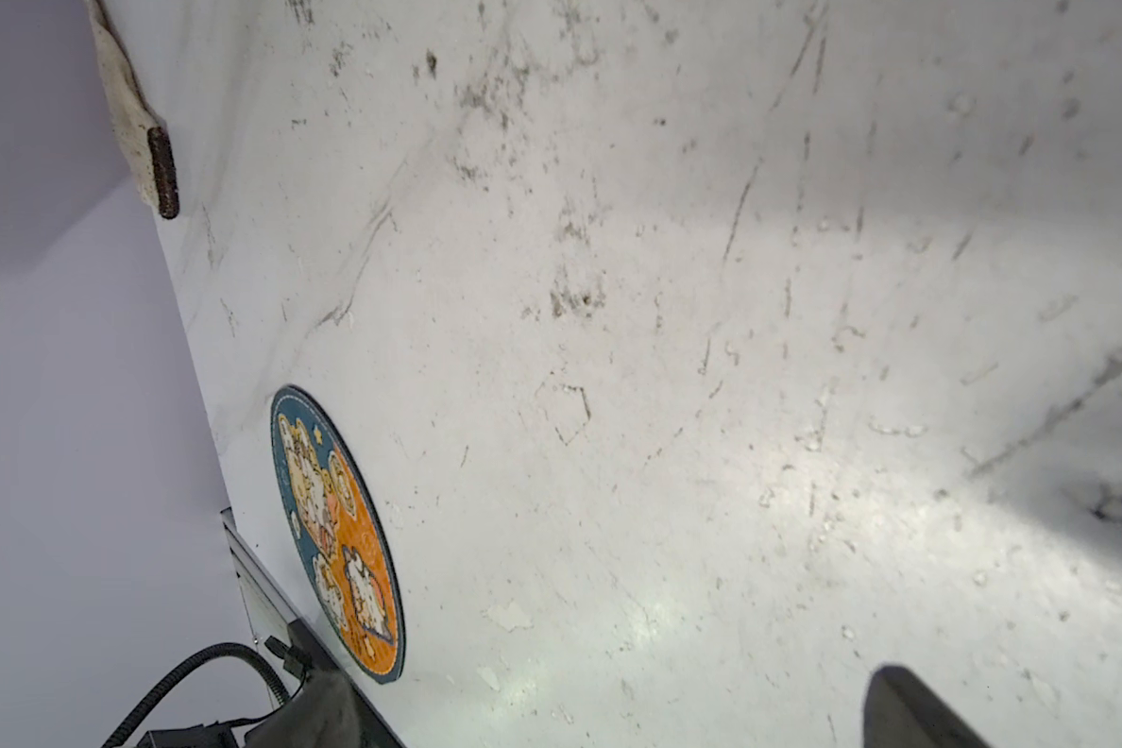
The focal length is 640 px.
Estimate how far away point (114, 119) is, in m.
0.52
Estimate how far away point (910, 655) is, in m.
0.13
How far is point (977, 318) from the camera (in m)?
0.11
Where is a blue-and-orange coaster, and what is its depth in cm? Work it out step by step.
Pixel: (334, 524)
Endpoints: (281, 389), (394, 679)
Size in pixels = √((394 - 281)² + (679 - 389)²) = 311 px
Real size ≈ 17.8 cm
Depth = focal length × real size / size in pixels = 640 × 17.8 / 311 = 36.6 cm
